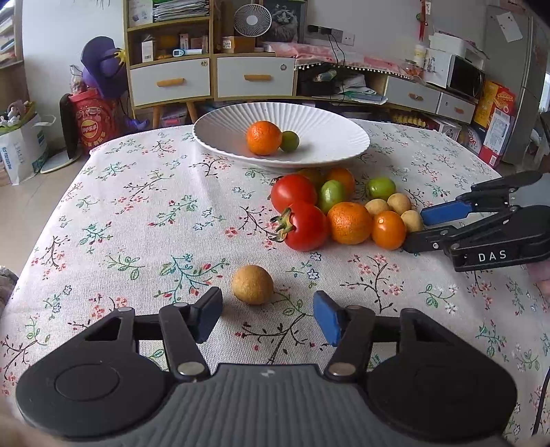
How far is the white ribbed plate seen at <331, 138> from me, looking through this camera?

Roughly 30.2 cm.

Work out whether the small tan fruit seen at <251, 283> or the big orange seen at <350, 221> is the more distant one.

The big orange is further away.

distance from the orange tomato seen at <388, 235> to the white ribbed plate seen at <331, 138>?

About 17.2 cm.

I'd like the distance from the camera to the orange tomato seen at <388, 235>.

Estimated at 18.1 cm.

